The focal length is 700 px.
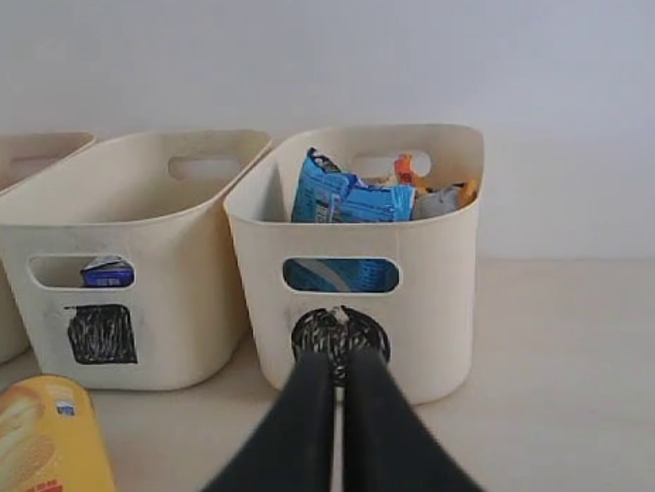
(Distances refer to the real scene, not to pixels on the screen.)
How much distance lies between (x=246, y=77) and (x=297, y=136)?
0.279 feet

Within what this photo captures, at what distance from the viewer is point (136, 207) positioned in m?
0.699

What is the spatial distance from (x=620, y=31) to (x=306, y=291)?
0.349m

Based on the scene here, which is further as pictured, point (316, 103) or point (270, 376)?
point (316, 103)

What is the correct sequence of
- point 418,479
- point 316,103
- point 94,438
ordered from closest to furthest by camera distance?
point 418,479
point 94,438
point 316,103

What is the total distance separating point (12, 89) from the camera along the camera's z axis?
0.726 m

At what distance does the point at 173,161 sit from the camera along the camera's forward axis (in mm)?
719

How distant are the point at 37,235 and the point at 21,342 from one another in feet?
0.515

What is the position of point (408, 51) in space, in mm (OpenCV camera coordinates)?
(73, -176, 621)

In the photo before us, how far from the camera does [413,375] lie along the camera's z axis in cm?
48.0

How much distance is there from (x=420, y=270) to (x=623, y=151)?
294 mm

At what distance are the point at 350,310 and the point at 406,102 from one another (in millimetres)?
259

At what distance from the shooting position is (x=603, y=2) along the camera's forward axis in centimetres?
56.8

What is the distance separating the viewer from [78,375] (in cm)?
54.9

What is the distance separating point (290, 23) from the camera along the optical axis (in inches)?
24.88

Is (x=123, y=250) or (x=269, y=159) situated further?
(x=269, y=159)

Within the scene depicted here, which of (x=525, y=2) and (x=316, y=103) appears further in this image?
(x=316, y=103)

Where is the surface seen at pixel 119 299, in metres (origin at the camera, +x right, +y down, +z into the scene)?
(-0.148, 0.038, 0.506)

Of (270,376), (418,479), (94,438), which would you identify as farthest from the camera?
(270,376)

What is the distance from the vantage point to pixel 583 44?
58.7 cm

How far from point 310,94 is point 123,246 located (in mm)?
260

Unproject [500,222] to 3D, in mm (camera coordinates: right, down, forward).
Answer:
(169, -23, 679)

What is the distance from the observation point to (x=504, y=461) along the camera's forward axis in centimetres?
43.6
